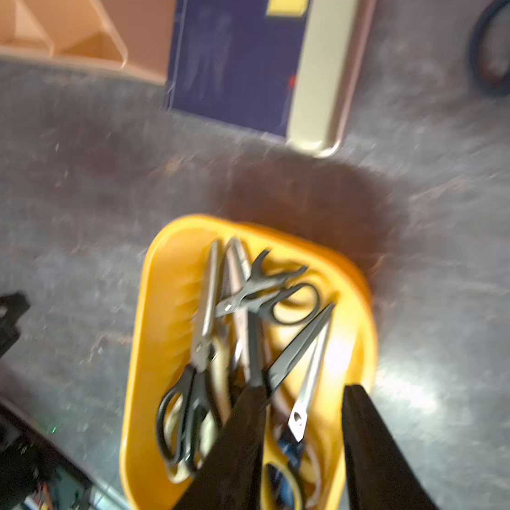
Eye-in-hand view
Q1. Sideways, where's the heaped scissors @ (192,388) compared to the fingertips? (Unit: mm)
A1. 90 to the left

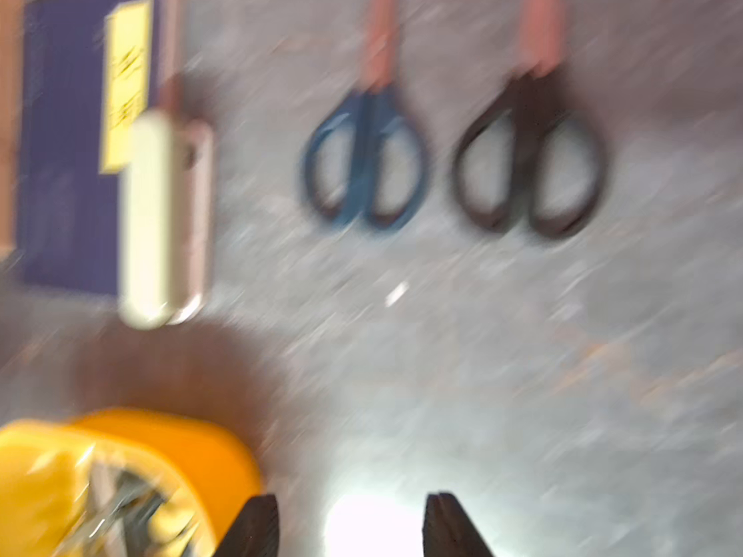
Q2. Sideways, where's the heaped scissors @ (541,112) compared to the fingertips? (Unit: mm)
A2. 87 to the right

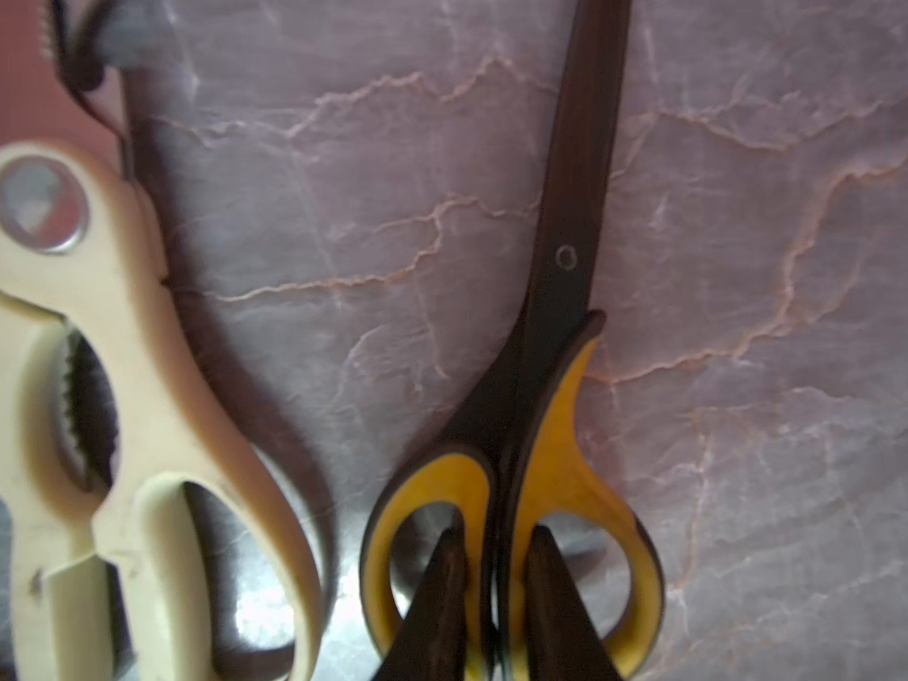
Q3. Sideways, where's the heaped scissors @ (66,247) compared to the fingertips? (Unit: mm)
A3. 82 to the left

